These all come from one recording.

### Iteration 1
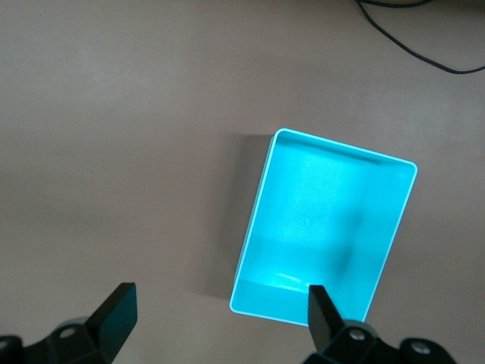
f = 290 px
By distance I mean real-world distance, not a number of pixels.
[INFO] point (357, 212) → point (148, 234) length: 41.8 cm
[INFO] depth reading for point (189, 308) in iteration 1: 61.1 cm

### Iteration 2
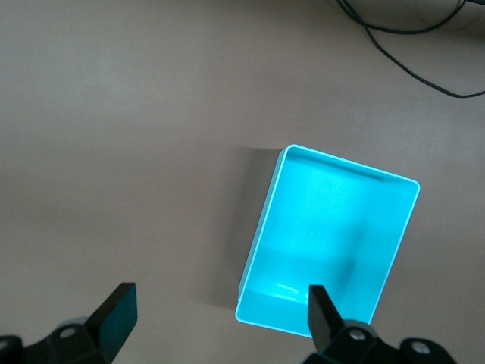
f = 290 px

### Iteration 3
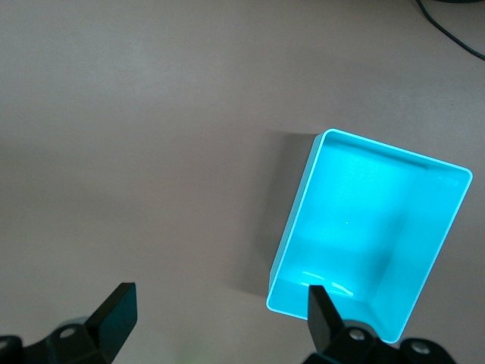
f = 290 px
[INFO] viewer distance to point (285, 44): 51.5 cm

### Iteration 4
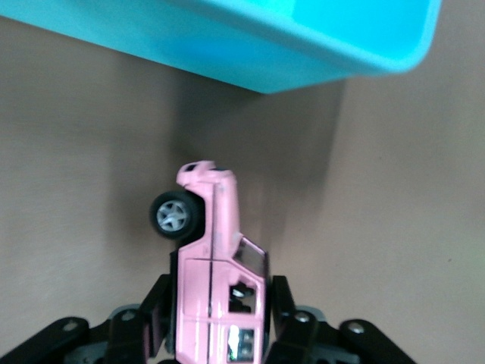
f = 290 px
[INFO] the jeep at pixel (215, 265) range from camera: 12.4 cm
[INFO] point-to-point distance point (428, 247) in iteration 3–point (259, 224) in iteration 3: 29.6 cm
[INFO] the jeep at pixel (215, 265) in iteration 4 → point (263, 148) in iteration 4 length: 9.1 cm
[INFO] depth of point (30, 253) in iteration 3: 61.6 cm
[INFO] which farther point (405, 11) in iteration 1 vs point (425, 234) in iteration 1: Point (425, 234) in iteration 1
